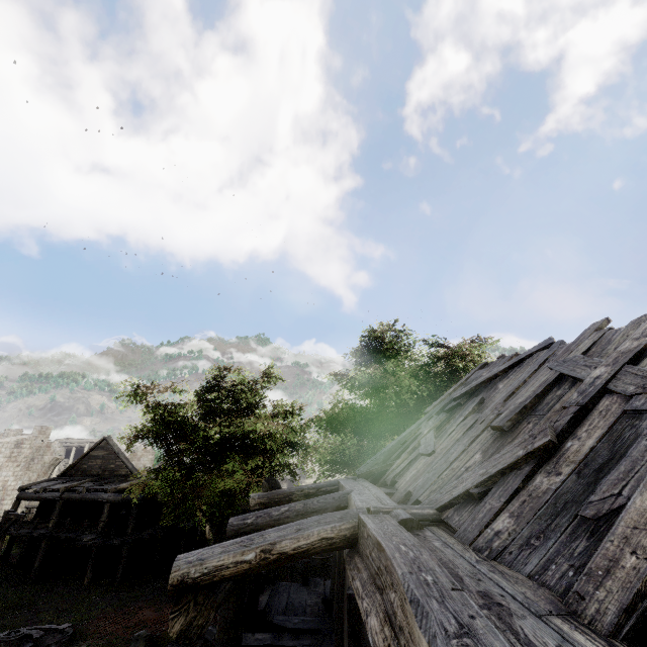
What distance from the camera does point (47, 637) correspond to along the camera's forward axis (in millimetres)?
12977

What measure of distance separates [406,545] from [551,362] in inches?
179

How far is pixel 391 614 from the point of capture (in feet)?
8.24

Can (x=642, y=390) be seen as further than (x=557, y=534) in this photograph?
Yes

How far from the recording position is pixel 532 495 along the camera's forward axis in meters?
3.22

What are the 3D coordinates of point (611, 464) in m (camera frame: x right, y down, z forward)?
(2.52, 1.24, 2.84)

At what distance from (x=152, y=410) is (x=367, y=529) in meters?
13.6

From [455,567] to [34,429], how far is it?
172 ft

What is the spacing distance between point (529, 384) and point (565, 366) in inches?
31.0

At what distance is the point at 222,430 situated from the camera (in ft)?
46.4

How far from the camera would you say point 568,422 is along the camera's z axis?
3645mm

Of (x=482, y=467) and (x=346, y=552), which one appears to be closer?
(x=482, y=467)

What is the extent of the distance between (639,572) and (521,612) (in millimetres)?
725

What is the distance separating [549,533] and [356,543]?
2.31 meters

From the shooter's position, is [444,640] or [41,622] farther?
[41,622]

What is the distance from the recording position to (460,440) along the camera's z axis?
19.5 feet

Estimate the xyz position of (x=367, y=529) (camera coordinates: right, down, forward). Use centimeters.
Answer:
(49, 228, 359)

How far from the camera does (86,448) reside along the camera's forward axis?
47.9 m

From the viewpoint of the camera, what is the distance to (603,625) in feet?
6.07

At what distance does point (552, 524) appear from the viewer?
2.77 m

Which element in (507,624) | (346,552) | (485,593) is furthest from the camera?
(346,552)

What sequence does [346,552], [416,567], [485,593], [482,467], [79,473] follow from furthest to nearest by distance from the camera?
[79,473] → [346,552] → [482,467] → [416,567] → [485,593]

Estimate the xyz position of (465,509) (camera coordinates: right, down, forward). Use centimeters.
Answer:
(173, 226, 394)
